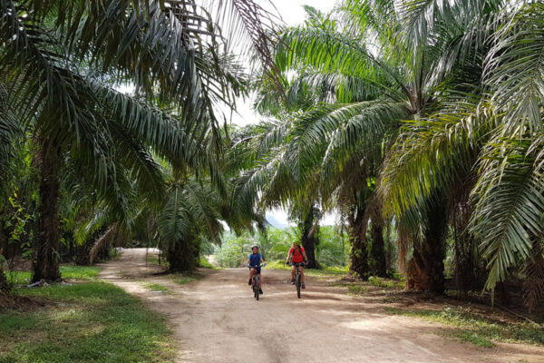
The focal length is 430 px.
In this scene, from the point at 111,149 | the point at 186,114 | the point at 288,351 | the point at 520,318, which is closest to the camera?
the point at 186,114

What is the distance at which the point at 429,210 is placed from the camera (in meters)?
10.0

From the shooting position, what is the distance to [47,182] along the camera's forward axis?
1196 cm

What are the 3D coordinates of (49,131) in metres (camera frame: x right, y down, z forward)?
(-2.73, -0.62, 5.26)

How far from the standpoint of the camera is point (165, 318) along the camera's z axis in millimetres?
8391

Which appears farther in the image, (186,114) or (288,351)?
(288,351)

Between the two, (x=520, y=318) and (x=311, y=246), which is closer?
(x=520, y=318)

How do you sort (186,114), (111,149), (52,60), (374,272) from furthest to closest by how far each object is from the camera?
(374,272) → (111,149) → (52,60) → (186,114)

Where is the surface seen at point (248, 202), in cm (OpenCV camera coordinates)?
(-65, 60, 1203)

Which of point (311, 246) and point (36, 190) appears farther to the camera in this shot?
point (311, 246)

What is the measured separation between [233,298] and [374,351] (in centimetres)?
609

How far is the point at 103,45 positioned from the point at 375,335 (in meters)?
5.74

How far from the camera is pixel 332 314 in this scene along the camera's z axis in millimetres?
8859

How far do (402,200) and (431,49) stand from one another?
12.9 feet

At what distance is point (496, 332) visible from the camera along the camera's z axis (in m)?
7.07

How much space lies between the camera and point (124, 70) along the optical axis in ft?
15.8

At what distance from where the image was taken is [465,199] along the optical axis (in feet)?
26.8

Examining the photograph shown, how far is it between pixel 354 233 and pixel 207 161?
38.3 ft

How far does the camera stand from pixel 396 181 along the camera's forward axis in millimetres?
6699

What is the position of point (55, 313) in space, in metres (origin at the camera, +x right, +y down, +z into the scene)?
(-4.09, 2.50, 8.12)

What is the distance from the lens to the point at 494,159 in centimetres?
551

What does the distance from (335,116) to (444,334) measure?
464cm

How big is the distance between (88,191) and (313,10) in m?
10.5
